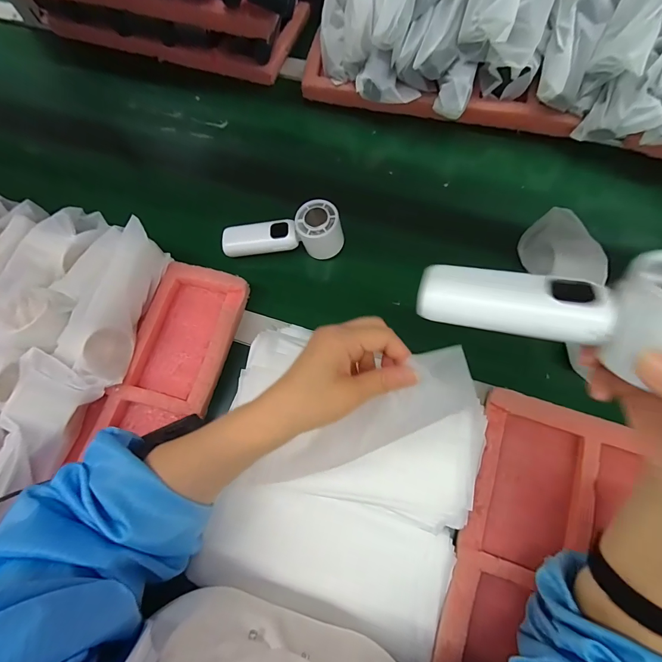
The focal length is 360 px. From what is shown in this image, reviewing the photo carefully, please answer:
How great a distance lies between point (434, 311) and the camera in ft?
0.697

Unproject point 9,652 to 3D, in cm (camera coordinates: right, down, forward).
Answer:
(-15.3, 15.3, 17.0)

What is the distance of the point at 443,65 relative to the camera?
0.499 m

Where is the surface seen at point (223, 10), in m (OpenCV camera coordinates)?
(-0.158, -0.468, 0.526)

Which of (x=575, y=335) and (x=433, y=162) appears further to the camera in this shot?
(x=433, y=162)

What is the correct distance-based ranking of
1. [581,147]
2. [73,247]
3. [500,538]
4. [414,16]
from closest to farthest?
[500,538] → [73,247] → [414,16] → [581,147]

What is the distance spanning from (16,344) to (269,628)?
1.184ft

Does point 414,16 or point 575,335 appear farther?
point 414,16

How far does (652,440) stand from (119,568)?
372 mm

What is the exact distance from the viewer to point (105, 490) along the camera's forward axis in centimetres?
28.0

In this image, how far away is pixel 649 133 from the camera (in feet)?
1.570

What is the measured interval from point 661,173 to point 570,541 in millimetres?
539

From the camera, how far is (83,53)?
71.0cm

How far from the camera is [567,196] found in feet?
2.052

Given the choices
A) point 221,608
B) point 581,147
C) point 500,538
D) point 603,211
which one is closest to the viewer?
point 221,608

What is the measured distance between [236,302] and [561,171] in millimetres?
571

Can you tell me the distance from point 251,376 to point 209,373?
5.1 centimetres

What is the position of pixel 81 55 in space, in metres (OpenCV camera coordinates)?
(-0.496, -0.549, 0.714)

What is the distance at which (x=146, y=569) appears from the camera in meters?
0.294

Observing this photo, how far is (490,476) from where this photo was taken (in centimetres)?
37.3

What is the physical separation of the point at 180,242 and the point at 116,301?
688 millimetres

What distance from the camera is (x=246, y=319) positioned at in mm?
456

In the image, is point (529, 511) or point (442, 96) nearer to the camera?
point (529, 511)
